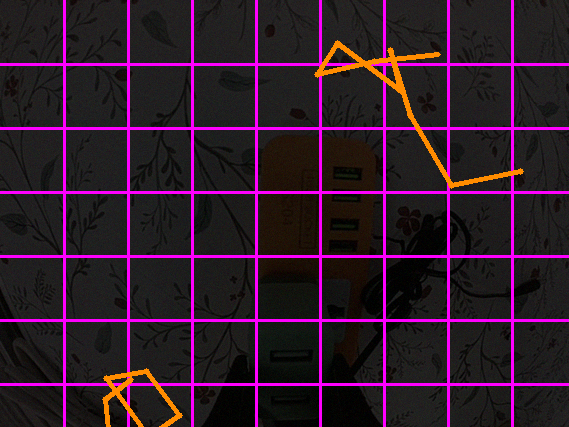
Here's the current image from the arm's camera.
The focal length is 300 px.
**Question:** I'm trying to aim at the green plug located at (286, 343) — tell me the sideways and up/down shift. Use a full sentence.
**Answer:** Lining the jaws up with the green plug located at (286, 343) requires a translation of 0.001 m to the left and 0.020 m up.

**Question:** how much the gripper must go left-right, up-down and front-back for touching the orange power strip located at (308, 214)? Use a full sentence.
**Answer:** The hand-frame displacement from the fingertips to the orange power strip located at (308, 214) is 0.008 m to the right, 0.034 m up and 0.050 m forward.

